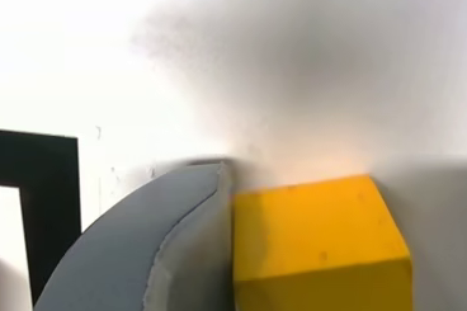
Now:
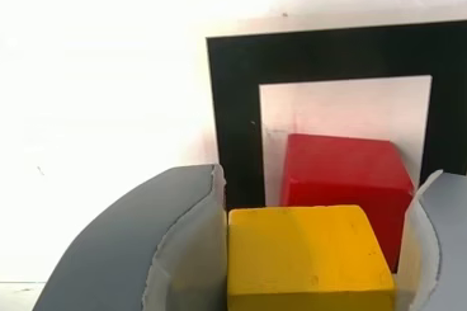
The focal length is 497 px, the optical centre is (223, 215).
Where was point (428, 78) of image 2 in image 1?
[14, 189]
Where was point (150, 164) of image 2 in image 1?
out of view
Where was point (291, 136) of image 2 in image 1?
out of view
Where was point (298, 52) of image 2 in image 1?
out of view
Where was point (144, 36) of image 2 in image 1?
out of view
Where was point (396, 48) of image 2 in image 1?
out of view
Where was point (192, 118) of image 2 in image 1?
out of view
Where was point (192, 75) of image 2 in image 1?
out of view
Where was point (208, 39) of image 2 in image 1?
out of view
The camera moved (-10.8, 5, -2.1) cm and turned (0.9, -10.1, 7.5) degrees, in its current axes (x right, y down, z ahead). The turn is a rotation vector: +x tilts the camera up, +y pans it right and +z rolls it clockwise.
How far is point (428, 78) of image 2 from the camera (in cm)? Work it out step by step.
Same point in image 1: (14, 189)
Lens distortion: small
With the camera's turn undone = (14, 189) rotated by (-0.9, 10.1, -7.5) degrees = (110, 218)
Disparity in x = 110 - 428 = -318 px
Pixels from centre = 110 - 223 = -113 px
Depth = (focal length * move right - pixels from centre * move ahead) / disparity = (497 * (-10.8) - (-113) * (-2.1)) / (-318) = (-5367.6 - 237.3) / (-318) = -5604.9 / (-318) = 17.6 cm
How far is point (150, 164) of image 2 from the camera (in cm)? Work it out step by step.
Same point in image 1: out of view, so can't triangulate
Depth: about 20.4 cm
